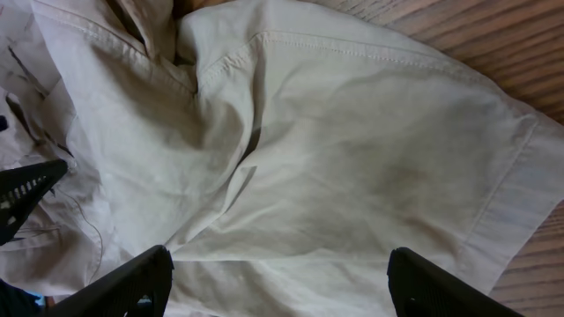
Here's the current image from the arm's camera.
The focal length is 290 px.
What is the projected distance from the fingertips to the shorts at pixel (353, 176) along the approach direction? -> Looks like 8.1 cm.
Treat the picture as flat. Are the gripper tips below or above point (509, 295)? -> In the picture, the gripper tips are above point (509, 295).
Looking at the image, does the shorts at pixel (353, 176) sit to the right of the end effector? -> Yes
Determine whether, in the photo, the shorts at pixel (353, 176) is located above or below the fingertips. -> In the photo, the shorts at pixel (353, 176) is above the fingertips.
